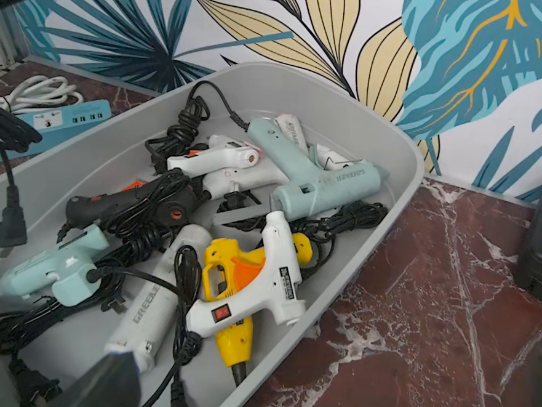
Depth reading at the surface at (x=202, y=275)? Give it in mm.
431

Guess how far the surface at (x=184, y=146) is from the lens. Give it in mm.
569

Tell me whether the surface at (x=146, y=19) is closer to the camera than the surface at (x=90, y=232).
No.

